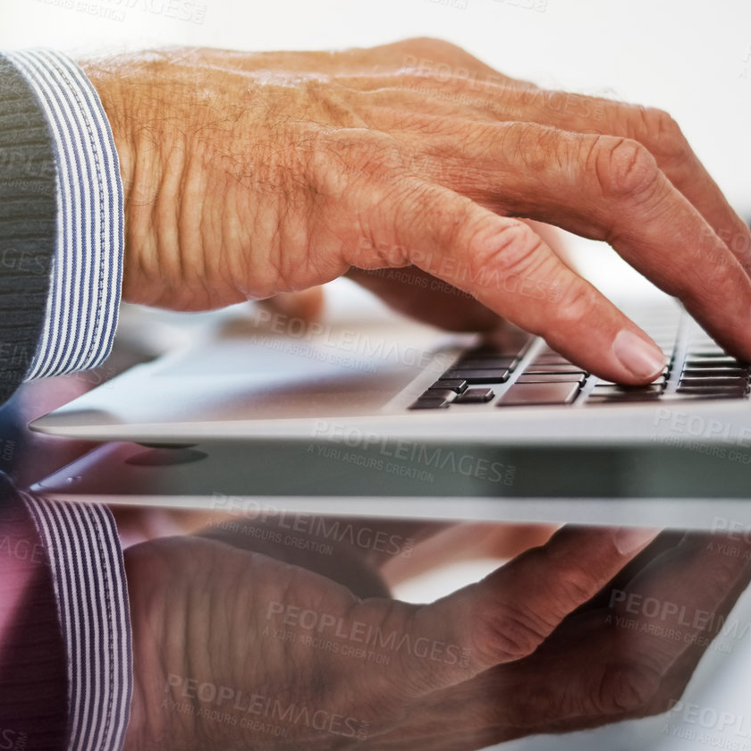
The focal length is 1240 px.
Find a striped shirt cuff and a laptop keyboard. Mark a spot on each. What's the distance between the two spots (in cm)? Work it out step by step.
Striped shirt cuff: at (78, 216), depth ≈ 30.3 cm
Laptop keyboard: at (683, 375), depth ≈ 31.2 cm
Gap across the image ≈ 15.5 cm
Depth gap = 31.2 − 30.3 = 0.9 cm
Straight-line distance = √(gap across the image² + depth gap²) = √(15.5² + 0.9²) = 15.5 cm
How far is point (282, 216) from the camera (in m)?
0.329
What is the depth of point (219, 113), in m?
0.344
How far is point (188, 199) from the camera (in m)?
0.329
